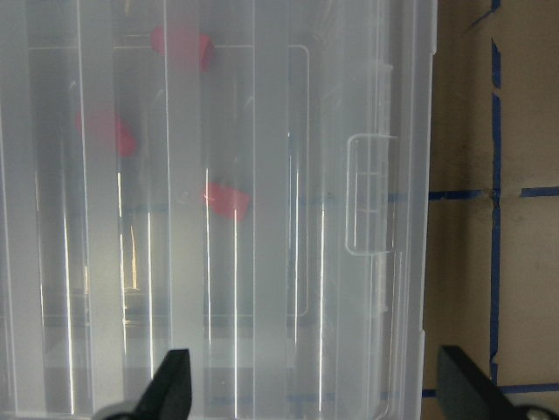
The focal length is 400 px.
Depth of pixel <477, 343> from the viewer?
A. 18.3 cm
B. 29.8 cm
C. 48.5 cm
C.
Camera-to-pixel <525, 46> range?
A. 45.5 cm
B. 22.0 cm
A.
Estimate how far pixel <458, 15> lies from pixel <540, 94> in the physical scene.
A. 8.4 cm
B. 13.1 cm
B.
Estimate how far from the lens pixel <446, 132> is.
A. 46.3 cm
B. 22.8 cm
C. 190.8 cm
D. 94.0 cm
A.
